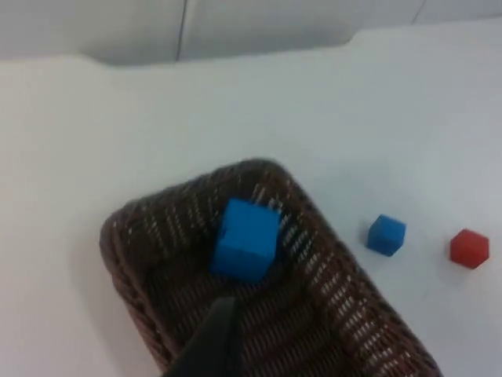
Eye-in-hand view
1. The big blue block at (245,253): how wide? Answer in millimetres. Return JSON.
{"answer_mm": 51}
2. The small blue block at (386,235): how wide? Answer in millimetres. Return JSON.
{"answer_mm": 37}
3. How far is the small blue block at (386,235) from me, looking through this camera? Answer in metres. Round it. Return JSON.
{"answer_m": 0.50}
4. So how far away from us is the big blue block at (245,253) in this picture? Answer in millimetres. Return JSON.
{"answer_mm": 409}
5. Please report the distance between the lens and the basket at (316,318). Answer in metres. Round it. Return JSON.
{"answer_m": 0.45}
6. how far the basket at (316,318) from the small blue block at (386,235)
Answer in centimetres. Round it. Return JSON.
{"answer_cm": 12}
